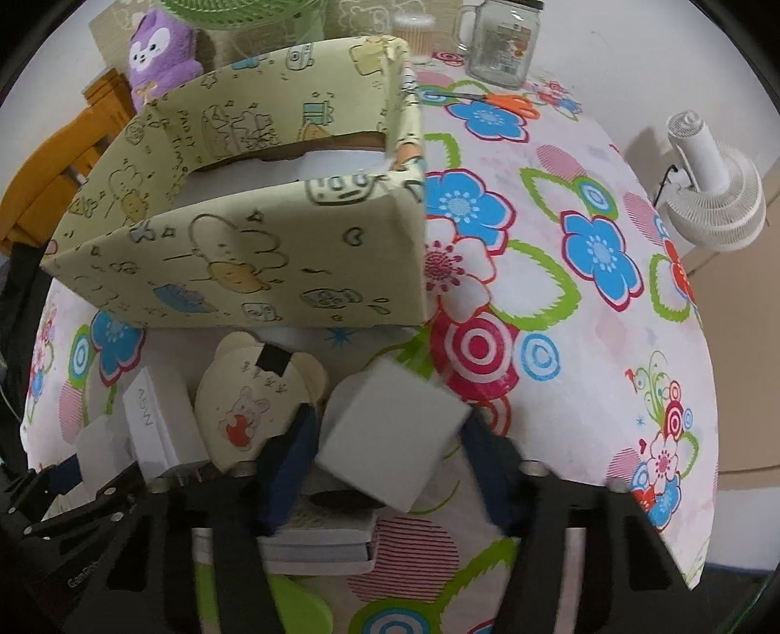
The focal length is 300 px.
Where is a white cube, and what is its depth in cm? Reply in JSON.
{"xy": [390, 434], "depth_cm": 9.9}
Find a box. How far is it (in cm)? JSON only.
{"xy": [243, 258], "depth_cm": 8.4}
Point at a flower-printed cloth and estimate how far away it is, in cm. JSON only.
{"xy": [584, 302], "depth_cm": 16.1}
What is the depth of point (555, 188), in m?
0.194
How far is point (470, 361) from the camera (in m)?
0.151
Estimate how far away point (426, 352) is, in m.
0.154
